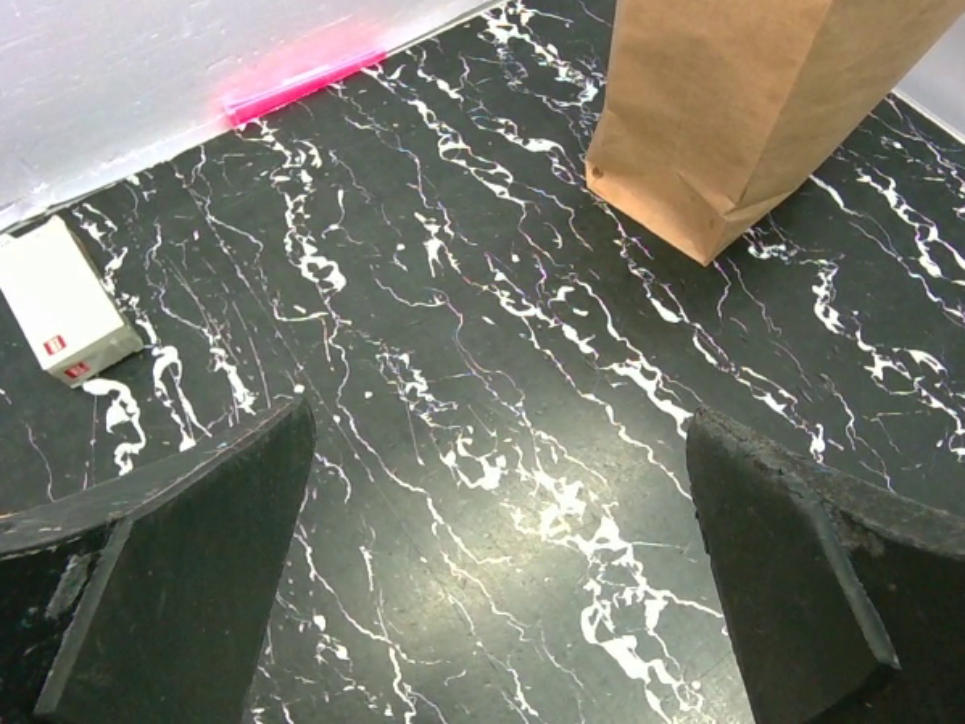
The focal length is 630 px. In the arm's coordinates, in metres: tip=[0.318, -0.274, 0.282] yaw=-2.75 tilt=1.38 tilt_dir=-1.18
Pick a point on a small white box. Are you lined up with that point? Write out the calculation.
Small white box: at (65, 297)
Going straight down, the gripper lands at: (481, 585)
Error right in the picture ≈ -0.293 m
Error up in the picture ≈ 0.176 m
Picture right, in the arm's axes = (cos(yaw), sin(yaw)) = (cos(-2.75), sin(-2.75)) = (-0.924, -0.382)
Picture up, in the arm's axes = (-sin(yaw), cos(yaw)) = (0.382, -0.924)
Move = error right × picture right + error up × picture up = -0.293 × (-0.924, -0.382) + 0.176 × (0.382, -0.924) = (0.338, -0.051) m
New position = tip + move = (0.318, -0.274) + (0.338, -0.051) = (0.656, -0.325) m
Length of the move = √(0.338² + (-0.051)²) = 0.342 m
Lined up (within 0.02 m)? 0.342 ≥ 0.02, so no
